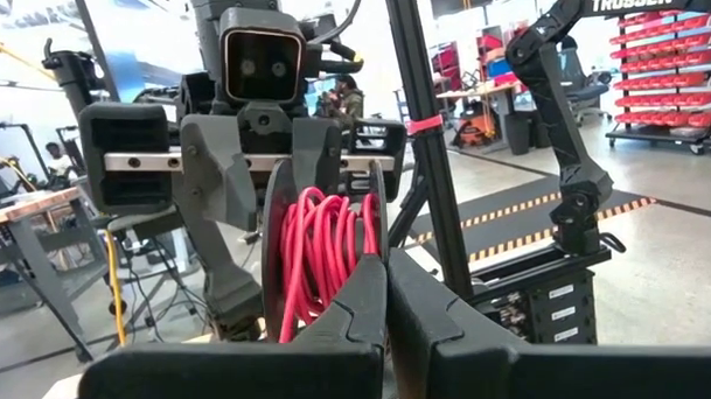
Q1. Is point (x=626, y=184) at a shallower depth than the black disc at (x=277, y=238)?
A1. Nope.

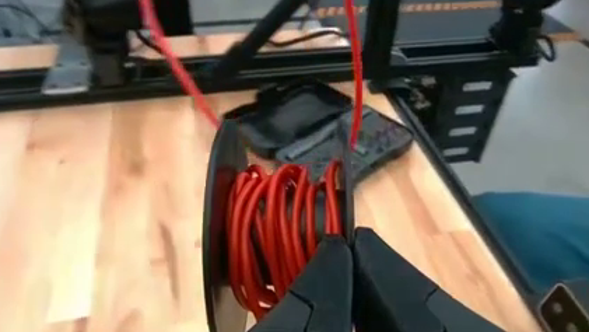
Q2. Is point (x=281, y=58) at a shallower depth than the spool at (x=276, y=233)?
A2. Nope.

